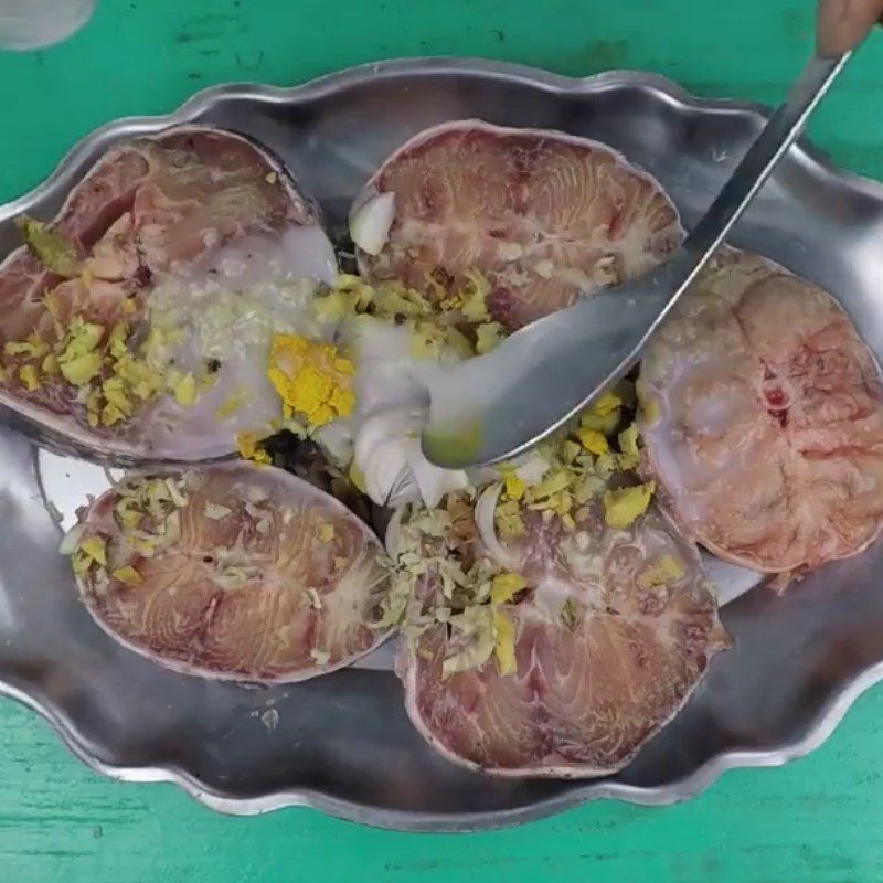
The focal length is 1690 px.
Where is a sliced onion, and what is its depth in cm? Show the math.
Location: (491, 529)
Endpoints: (482, 491), (507, 570)
Apparent size = √((507 − 482)² + (570 − 491)²) = 83 px
Actual size ≈ 2.2 cm
Depth = focal length × actual size / apparent size = 1690 × 2.2 / 83 = 44.8 cm
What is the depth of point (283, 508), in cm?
45.8
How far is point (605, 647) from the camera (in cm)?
45.5
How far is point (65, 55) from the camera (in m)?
0.511
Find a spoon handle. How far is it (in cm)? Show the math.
Location: (752, 170)
Endpoints: (661, 318), (840, 53)
Apparent size = √((840 − 661)² + (318 − 53)²) = 320 px
Actual size ≈ 8.1 cm
Depth = focal length × actual size / apparent size = 1690 × 8.1 / 320 = 42.8 cm
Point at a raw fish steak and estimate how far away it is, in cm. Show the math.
Location: (517, 216)
Endpoints: (358, 206), (679, 226)
Apparent size = √((679 − 358)² + (226 − 206)²) = 322 px
Actual size ≈ 8.7 cm
Depth = focal length × actual size / apparent size = 1690 × 8.7 / 322 = 45.7 cm
